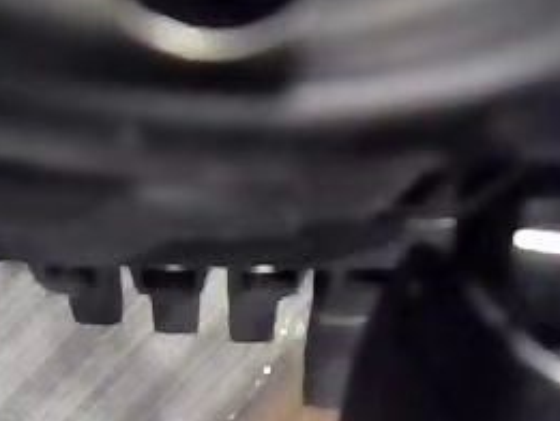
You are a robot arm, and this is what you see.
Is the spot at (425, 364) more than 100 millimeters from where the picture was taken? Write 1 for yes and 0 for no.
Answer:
0
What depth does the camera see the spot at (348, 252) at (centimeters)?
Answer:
approx. 7.1 centimeters
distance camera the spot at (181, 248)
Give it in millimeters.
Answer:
approx. 73 millimeters
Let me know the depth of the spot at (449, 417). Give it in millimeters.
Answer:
approx. 52 millimeters
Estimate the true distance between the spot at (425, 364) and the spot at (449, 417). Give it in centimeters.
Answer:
approx. 0.6 centimeters
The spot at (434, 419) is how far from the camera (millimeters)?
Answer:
approx. 53 millimeters
